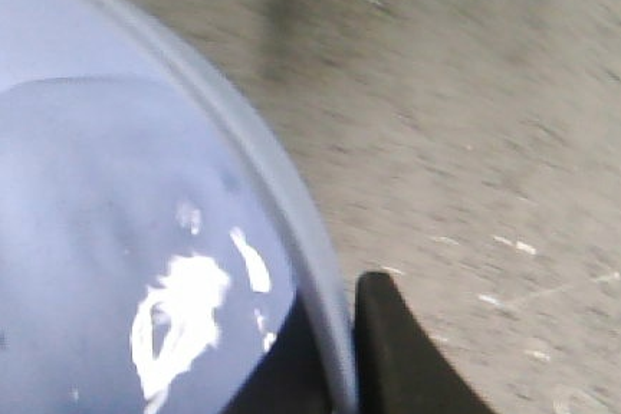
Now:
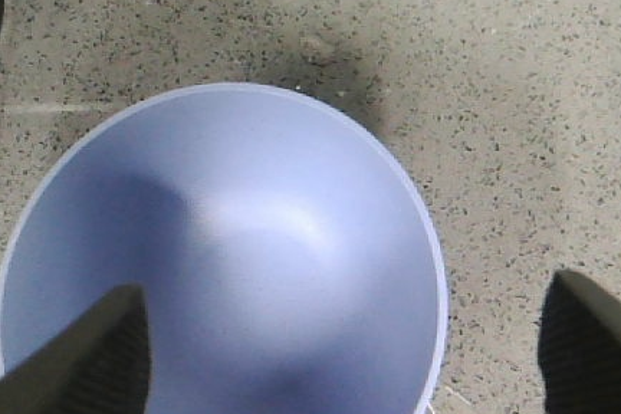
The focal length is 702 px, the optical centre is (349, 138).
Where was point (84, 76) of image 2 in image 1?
out of view
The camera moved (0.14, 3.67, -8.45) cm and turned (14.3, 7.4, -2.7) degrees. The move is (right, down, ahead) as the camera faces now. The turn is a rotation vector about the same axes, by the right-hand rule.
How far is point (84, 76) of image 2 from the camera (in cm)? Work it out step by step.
Same point in image 1: out of view, so can't triangulate
Depth: about 33.2 cm
